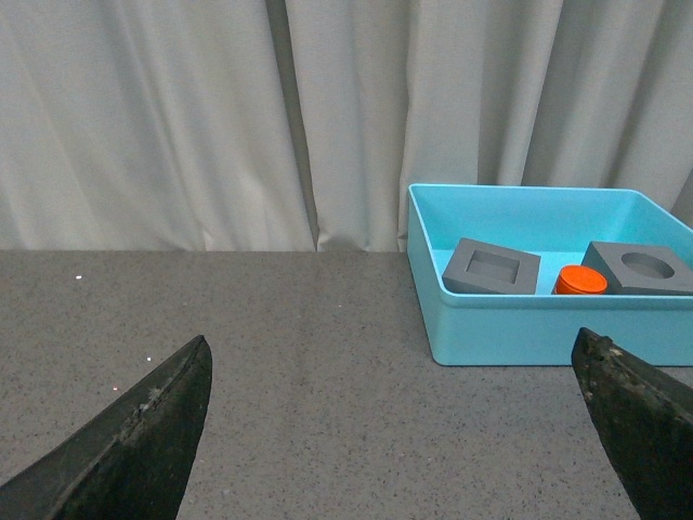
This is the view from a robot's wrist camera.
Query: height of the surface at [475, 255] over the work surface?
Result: 80 mm.
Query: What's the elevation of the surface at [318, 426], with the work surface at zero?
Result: 0 mm.
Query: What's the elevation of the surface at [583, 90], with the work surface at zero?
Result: 228 mm.
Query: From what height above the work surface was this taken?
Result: 334 mm.
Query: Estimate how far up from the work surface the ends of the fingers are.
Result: 263 mm.
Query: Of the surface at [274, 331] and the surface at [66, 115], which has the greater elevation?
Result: The surface at [66, 115].
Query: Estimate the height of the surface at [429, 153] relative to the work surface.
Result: 152 mm.
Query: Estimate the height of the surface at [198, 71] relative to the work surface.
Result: 242 mm.
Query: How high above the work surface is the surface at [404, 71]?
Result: 245 mm.
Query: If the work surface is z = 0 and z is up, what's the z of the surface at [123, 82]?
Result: 229 mm.
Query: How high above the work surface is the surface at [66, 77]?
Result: 236 mm.
